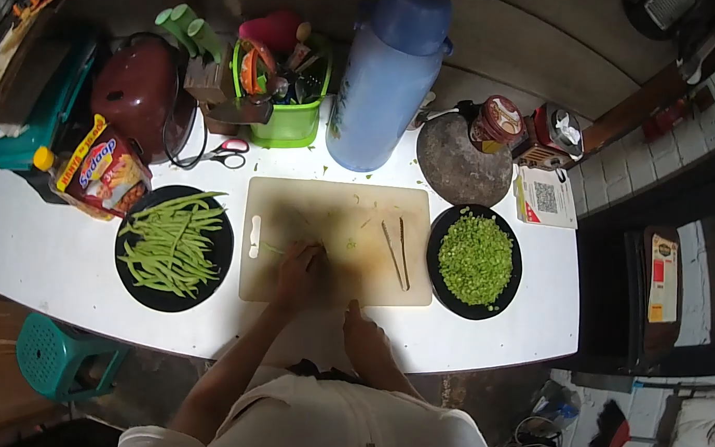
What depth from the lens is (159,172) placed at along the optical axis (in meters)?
0.529

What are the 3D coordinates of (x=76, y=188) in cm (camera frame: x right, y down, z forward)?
(-42.5, -5.4, 34.3)

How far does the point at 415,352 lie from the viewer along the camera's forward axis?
1.809 ft

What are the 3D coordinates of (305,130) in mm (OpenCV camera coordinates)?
(-96, -175, 576)

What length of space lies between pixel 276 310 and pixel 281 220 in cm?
17.1

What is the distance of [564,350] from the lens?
0.625 m

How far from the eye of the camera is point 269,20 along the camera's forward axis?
414 mm

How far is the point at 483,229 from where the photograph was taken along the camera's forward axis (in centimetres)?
58.9

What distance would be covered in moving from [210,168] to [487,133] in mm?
537

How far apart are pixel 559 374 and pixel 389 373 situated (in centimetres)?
159.7

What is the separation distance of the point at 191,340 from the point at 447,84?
68.9 cm

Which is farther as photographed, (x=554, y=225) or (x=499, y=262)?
(x=554, y=225)

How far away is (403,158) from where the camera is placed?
2.149 ft

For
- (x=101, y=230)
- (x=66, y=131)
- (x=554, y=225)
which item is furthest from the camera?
(x=554, y=225)

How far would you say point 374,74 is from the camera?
388mm

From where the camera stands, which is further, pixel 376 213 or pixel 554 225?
pixel 554 225

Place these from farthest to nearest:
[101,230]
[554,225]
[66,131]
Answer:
[554,225] → [101,230] → [66,131]

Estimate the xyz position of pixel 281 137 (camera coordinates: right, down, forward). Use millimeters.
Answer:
(-141, -164, 579)

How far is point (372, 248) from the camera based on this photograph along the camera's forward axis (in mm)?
570

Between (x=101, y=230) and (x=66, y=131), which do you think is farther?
(x=101, y=230)

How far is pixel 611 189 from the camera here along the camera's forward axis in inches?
52.20

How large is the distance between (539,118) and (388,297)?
52.3 cm

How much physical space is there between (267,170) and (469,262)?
415mm
